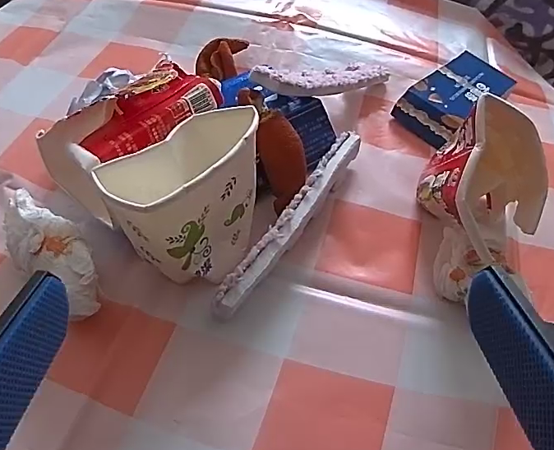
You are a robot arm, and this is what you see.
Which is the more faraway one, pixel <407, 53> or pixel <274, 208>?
Pixel <407, 53>.
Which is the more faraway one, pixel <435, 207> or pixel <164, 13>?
Pixel <164, 13>.
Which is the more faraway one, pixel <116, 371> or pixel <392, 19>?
Pixel <392, 19>.
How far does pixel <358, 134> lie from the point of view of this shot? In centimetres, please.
~34.9 centimeters.
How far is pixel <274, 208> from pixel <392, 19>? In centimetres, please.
~26.6 centimeters.
